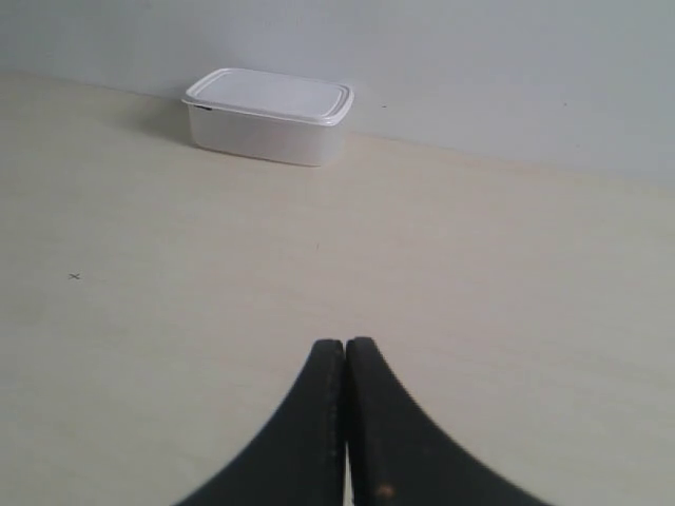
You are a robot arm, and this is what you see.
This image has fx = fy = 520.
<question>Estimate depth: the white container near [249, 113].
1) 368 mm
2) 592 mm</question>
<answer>2</answer>
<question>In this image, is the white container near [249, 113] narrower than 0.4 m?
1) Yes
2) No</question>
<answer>1</answer>
